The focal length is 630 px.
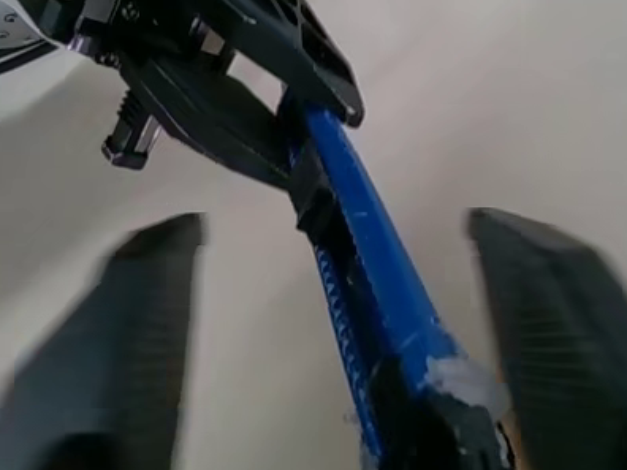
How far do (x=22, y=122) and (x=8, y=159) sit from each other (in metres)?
0.020

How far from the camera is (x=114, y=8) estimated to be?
0.474ft

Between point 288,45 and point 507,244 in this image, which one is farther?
point 288,45

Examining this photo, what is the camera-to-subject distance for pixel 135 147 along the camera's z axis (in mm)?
177

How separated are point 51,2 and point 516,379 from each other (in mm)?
129

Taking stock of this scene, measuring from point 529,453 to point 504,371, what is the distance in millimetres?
13

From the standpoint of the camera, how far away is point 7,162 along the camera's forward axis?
307 millimetres

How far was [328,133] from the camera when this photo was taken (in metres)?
0.119

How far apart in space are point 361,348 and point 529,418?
0.95 inches

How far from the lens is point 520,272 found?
0.080m

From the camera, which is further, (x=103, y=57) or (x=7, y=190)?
(x=7, y=190)

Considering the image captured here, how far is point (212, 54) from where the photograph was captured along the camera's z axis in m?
0.155

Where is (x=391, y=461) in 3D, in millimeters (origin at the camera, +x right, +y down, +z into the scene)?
(9, 27, 77)

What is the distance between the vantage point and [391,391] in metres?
0.077

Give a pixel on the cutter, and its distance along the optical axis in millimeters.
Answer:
(368, 261), 90 millimeters

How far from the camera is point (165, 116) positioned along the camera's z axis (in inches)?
5.73

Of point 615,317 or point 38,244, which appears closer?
point 615,317

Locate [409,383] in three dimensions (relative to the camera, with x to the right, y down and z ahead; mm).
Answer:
(11, 17, 75)
